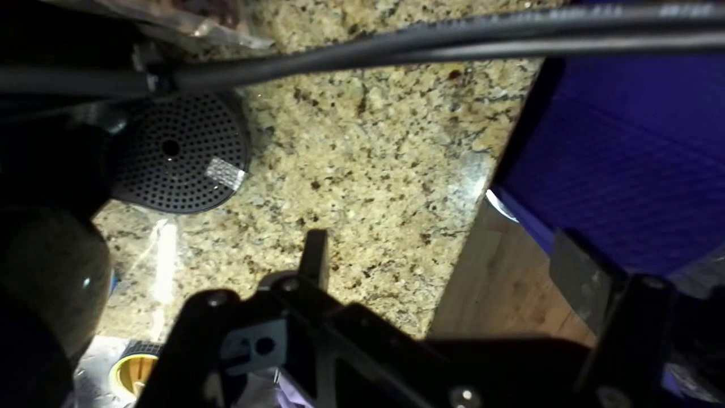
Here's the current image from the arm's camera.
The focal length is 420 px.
i need the depth for the bench at x=367, y=169
Give it in centimetres.
about 39.0 centimetres
Less than 66 centimetres from the camera: is that where the point at x=514, y=267 is?
no
Which is the closer of the two, the point at x=527, y=167 or the point at x=558, y=294?
the point at x=527, y=167
Does the gap between the lens and the point at x=655, y=96 exceed 70 centimetres?
no
How far into the scene is the point at x=543, y=261, counting from the camera, in centimetres?
about 162.1 centimetres
